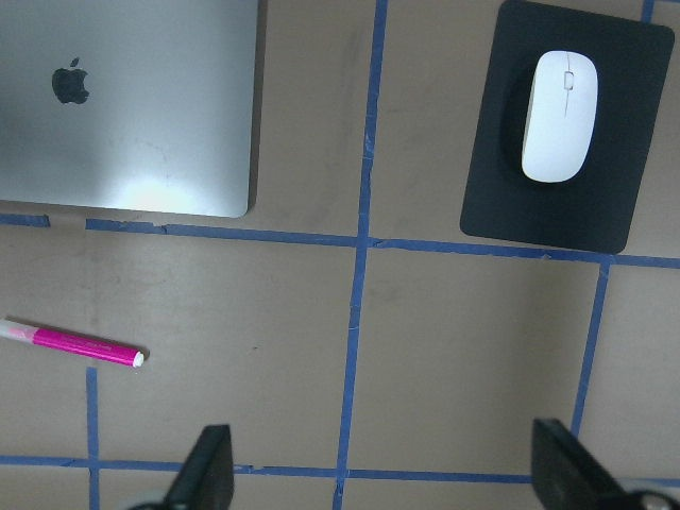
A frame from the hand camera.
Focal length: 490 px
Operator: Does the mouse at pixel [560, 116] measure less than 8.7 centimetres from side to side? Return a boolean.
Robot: true
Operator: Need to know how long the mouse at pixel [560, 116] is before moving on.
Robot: 11.2 centimetres
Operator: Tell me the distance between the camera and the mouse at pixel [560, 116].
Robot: 42.4 centimetres
